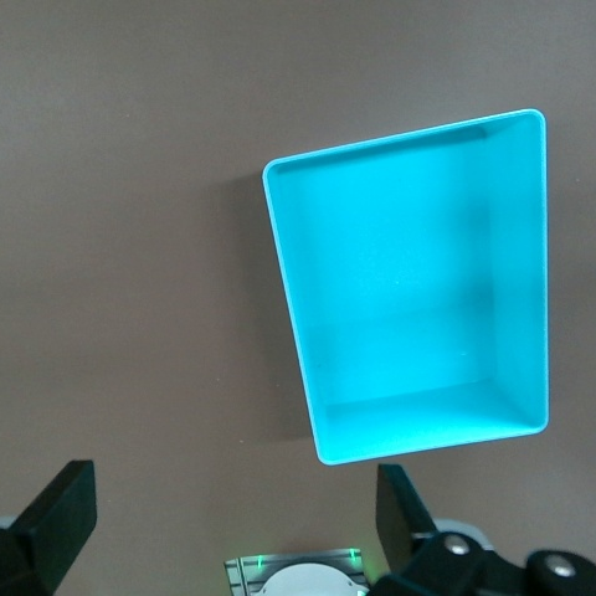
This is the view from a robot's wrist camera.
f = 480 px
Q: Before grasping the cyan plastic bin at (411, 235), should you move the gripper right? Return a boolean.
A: true
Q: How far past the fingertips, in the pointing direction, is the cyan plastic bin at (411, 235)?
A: approx. 0.378 m
